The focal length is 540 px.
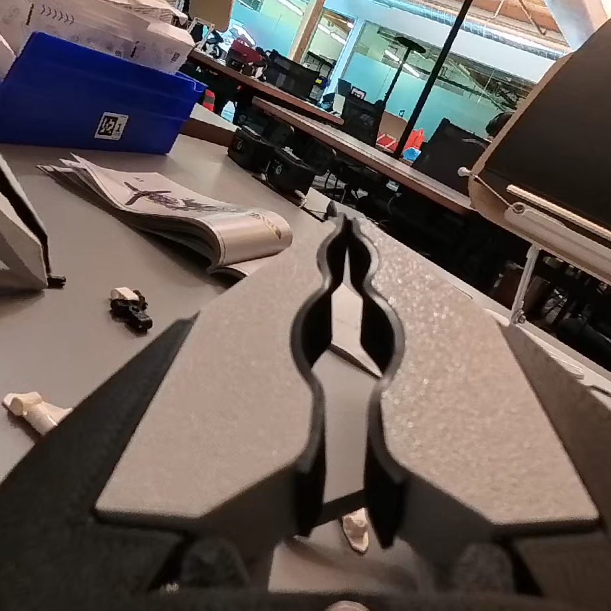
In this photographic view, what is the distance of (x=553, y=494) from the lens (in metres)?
0.07

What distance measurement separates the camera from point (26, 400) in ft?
0.70

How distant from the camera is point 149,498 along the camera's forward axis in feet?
0.23

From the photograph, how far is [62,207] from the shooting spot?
1.353ft

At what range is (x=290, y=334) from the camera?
0.09 meters

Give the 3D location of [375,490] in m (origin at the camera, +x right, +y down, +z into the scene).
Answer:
(0.011, 0.026, 0.079)

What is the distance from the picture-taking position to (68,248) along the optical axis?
1.174 feet

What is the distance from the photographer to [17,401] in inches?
8.44

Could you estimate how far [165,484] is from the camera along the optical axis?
71 mm

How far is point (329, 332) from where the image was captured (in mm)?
112

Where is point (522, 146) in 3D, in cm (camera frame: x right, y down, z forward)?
(22.7, -16.6, 52.8)

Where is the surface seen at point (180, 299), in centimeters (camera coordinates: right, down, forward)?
(-7.9, -0.5, 35.7)
